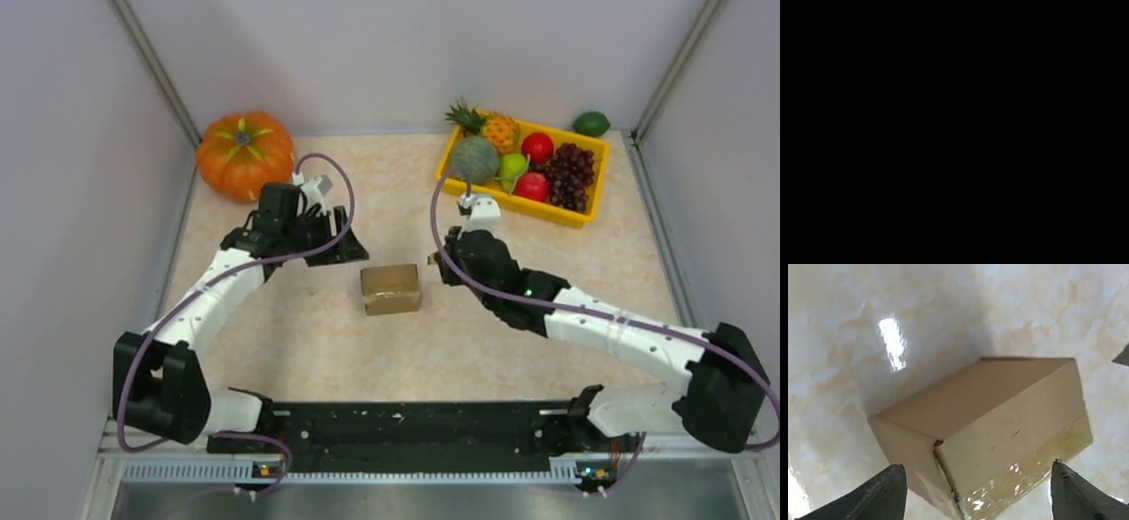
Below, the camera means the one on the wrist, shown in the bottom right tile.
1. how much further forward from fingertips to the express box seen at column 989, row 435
4.6 centimetres
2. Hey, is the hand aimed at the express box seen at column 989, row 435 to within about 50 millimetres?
yes
